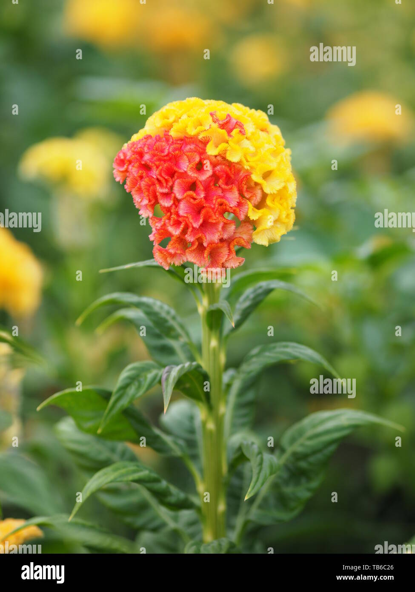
(1) Which one is deeper in the image, the green stem @ (213, 423) or the blurred yellow flower @ (73, 162)? Return JSON.
Solution: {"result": "blurred yellow flower"}
(2) How far away from the viewer does the green leaf @ (306, 461) sit (cm)? A rough figure will do. Return JSON.
Solution: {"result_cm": 46}
(3) Give me the depth of the crested flower crown. Report lengths in cm. A rough figure will do. Return JSON.
Solution: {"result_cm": 40}
